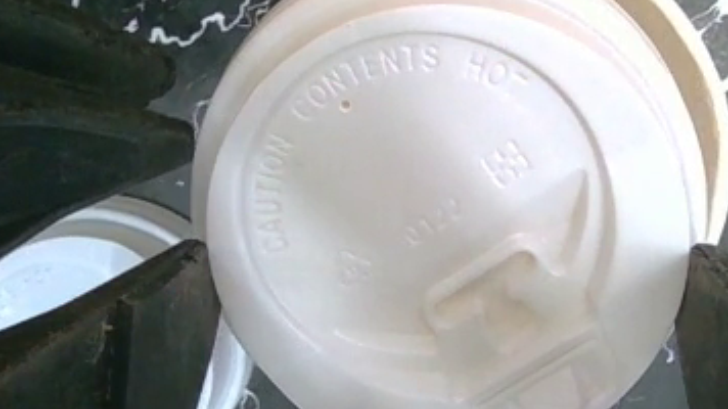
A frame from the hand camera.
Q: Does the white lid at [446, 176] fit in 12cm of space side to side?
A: Yes.
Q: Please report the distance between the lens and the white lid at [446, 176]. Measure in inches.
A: ~5.5in.
